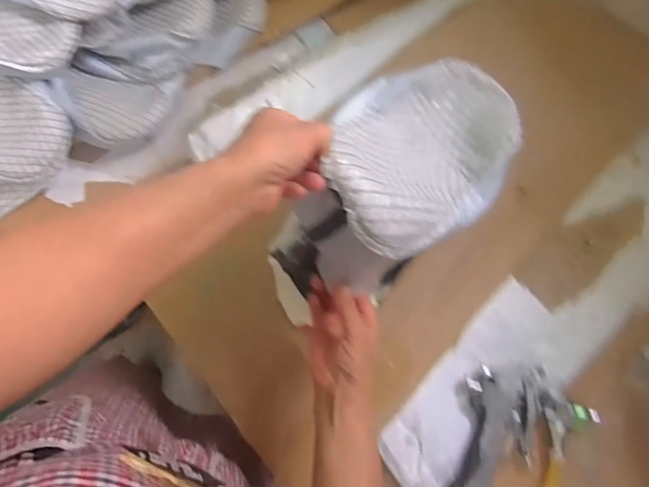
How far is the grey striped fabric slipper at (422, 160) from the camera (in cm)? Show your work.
Edges: (341, 203), (514, 102)
Actual size across the line of sight ≈ 21.6 cm
Size in the image = √((514 - 341)² + (203 - 102)²) = 200 px
Focal length ≈ 450 px
Depth = focal length · actual size / size in the image = 450 · 21.6 / 200 = 48.6 cm
